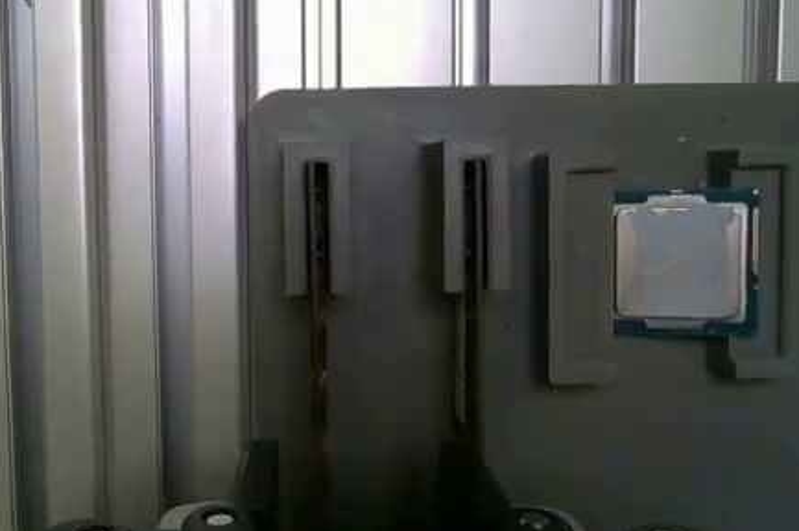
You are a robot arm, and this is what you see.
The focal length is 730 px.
- Determine the physical width of the square processor chip. Use cm.
- 3 cm or so.
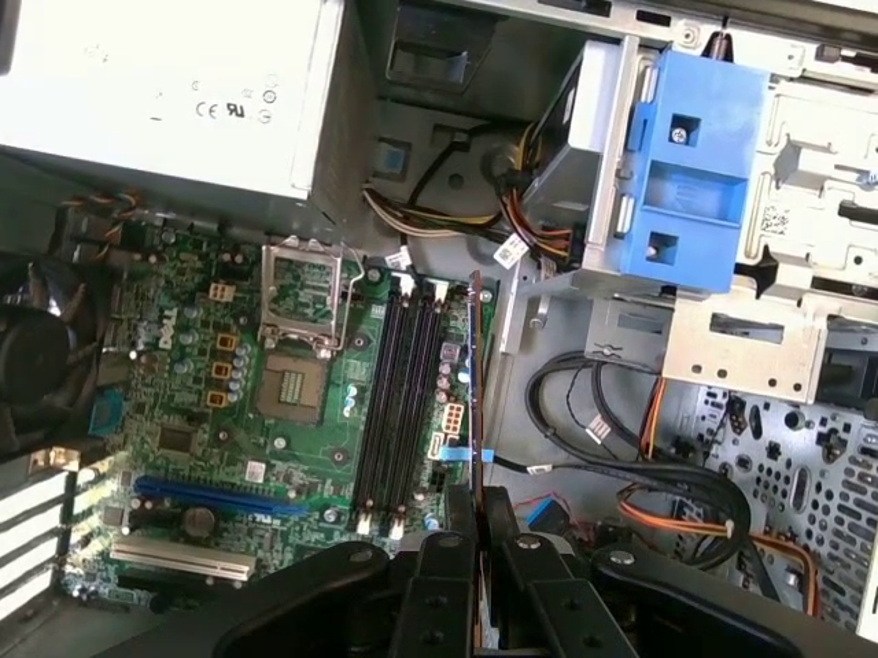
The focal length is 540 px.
- Determine the physical width of the blue drive bracket seen at x=693, y=136. Use cm.
- 4 cm or so.
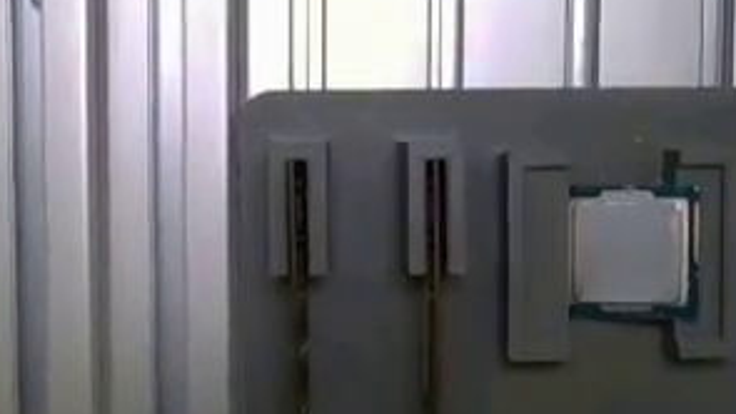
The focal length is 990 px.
- Determine the physical width of the square silver processor chip. Use cm.
- 3 cm or so.
